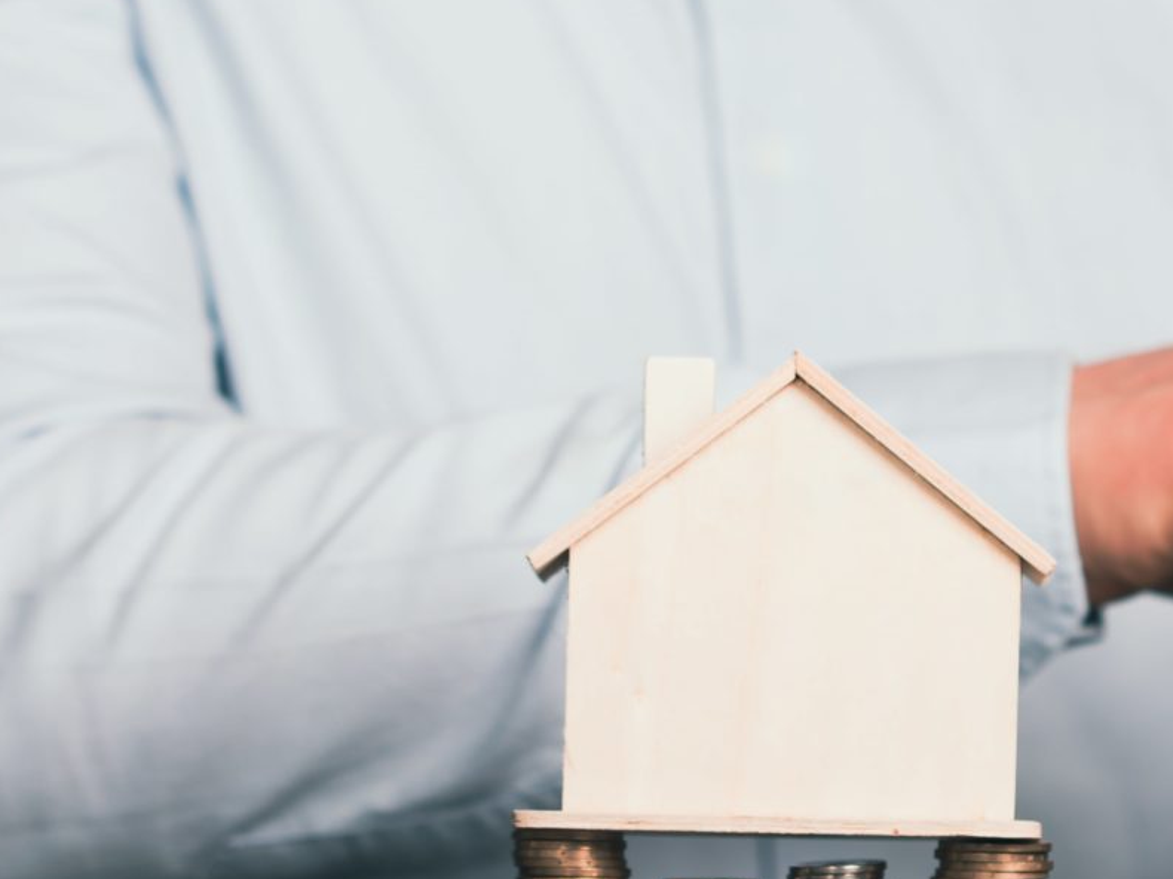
The wooden house model at (786, 630) is roughly 10.1 cm across.
From where the picture was taken, the wooden house model at (786, 630) is about 66.8 cm away.
